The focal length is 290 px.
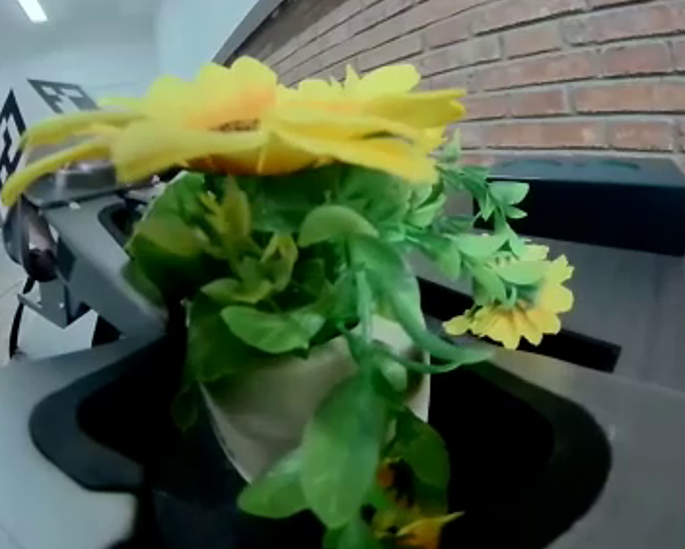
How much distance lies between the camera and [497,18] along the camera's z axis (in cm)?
39.2

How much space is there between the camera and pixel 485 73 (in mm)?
470

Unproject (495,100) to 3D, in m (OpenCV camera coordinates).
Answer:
(0.314, -0.324, 0.485)

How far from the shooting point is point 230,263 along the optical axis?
74 millimetres

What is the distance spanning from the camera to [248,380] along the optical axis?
0.247 feet

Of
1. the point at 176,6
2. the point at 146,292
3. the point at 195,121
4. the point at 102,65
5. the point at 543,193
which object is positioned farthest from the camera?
the point at 102,65

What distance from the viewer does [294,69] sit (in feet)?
3.035

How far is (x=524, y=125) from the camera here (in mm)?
470

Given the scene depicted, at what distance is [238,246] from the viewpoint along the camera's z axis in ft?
0.234

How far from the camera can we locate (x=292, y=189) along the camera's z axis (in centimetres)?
6.5

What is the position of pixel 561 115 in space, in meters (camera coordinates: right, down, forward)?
(0.396, -0.251, 0.411)

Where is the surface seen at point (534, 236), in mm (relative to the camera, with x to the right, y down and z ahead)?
(219, -34, 310)

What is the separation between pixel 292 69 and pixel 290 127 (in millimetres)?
1171

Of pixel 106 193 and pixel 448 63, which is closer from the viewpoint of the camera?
pixel 106 193

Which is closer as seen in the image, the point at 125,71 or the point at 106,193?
the point at 106,193

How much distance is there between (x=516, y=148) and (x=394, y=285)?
0.591 metres

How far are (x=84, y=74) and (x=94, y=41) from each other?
456 millimetres

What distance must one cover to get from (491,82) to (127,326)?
0.659 metres

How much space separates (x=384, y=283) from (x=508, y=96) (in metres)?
0.598

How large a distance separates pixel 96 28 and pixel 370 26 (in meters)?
4.057

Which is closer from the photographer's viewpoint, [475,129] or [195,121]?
[195,121]

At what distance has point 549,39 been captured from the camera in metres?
0.353

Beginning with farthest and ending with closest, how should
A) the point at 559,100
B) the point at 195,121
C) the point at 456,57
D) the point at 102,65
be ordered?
1. the point at 102,65
2. the point at 456,57
3. the point at 559,100
4. the point at 195,121
